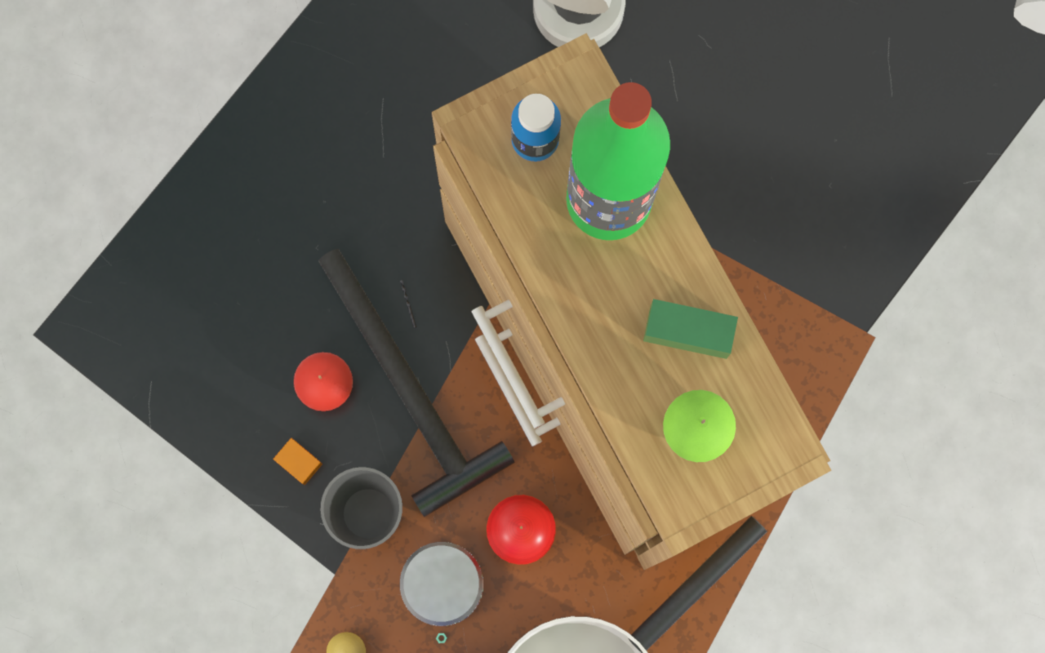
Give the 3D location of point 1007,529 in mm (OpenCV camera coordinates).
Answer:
(744, 312, 2859)

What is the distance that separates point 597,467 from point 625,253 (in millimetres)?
211

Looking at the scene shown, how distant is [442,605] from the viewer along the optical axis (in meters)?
1.893

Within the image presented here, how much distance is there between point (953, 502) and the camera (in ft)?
9.402

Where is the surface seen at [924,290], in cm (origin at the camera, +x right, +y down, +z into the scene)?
(63.1, -5.7, 291.9)

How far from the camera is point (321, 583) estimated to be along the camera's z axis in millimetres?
2840

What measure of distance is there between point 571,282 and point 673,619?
39.6cm

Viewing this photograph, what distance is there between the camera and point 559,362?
1.636m

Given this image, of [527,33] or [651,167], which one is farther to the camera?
[527,33]

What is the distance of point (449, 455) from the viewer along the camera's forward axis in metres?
1.927

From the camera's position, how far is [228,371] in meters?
1.967

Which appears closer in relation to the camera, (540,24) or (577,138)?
(577,138)

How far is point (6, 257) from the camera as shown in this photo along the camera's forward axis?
9.577 ft

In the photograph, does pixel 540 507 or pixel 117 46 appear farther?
pixel 117 46

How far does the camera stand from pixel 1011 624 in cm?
283.6

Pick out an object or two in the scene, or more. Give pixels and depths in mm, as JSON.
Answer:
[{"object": "block", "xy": [297, 461], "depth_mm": 1930}, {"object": "cup", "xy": [361, 508], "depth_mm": 1939}]

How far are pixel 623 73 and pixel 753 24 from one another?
0.504 ft

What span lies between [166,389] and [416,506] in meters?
0.292
